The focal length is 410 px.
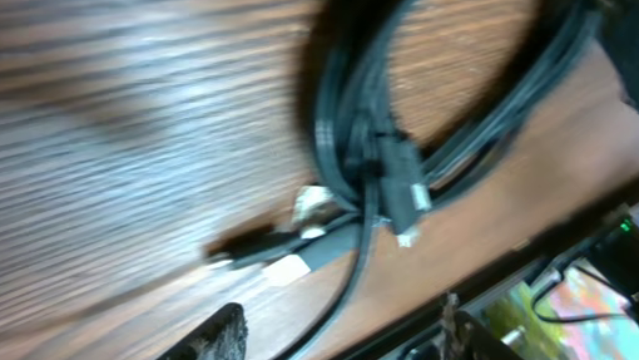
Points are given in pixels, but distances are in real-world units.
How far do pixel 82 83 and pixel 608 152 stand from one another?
0.361m

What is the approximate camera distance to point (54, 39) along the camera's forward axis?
7.4cm

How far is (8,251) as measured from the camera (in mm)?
101

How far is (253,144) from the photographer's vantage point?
115 mm

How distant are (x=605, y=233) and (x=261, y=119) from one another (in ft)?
1.401

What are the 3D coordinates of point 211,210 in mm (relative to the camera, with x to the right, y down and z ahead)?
(-32, 9, 125)

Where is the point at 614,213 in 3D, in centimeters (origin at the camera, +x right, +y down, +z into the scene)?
(31.2, 3.6, 40.4)

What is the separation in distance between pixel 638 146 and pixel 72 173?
432 mm

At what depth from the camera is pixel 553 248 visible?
1.288 feet

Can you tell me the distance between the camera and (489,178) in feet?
0.720

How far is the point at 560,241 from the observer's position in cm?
39.6

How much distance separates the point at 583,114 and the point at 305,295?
18.8 cm

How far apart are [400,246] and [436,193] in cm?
6.4

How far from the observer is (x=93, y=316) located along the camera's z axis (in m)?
0.133

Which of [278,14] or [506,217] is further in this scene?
[506,217]

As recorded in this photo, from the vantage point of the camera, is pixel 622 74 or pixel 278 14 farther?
pixel 622 74

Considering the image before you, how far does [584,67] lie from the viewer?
18.3cm

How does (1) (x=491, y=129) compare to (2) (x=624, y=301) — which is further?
(2) (x=624, y=301)

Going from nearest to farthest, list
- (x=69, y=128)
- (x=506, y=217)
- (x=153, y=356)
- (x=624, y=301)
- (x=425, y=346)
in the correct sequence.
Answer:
(x=69, y=128) → (x=153, y=356) → (x=506, y=217) → (x=425, y=346) → (x=624, y=301)

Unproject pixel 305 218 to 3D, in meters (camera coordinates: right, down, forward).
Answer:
(-0.005, 0.015, 0.153)

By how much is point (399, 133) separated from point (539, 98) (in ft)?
0.239

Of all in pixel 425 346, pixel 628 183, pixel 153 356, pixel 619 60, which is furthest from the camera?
pixel 628 183

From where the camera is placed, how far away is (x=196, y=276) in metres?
0.146
